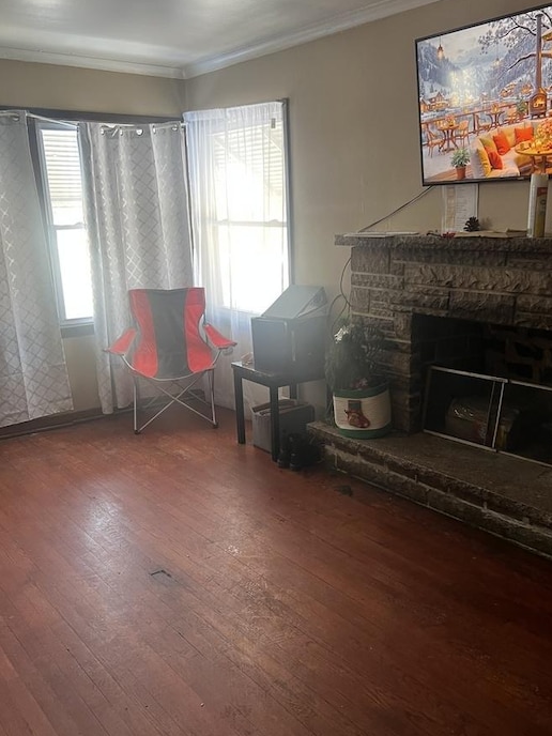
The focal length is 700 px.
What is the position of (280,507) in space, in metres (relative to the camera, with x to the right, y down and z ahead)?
(0.02, 0.70, 3.48)

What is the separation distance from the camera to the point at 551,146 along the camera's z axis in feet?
9.72

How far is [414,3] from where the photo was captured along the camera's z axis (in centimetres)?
349

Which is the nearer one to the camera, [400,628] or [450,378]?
[400,628]

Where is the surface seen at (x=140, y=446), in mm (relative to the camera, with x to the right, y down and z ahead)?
(-868, 507, 4483)

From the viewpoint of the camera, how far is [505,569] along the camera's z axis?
9.12 ft

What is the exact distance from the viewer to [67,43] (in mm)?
4344

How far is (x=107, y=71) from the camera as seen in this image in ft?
16.0

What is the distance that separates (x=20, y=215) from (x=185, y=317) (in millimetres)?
1240

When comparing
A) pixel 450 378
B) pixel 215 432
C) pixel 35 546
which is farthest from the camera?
pixel 215 432

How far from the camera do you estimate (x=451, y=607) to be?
100.0 inches

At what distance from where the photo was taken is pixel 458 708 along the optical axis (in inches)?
79.6

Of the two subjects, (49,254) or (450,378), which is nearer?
(450,378)

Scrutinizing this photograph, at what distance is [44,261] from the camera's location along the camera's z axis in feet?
15.4

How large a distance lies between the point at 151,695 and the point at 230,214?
137 inches

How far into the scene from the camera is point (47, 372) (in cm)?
477

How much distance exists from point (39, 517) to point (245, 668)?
167cm

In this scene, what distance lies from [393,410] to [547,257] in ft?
4.12

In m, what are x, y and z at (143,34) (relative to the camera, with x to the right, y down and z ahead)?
(-0.76, -1.93, 4.15)

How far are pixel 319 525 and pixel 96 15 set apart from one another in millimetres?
2852

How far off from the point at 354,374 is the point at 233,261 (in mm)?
1578

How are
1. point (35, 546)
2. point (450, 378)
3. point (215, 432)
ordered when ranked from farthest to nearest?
point (215, 432), point (450, 378), point (35, 546)
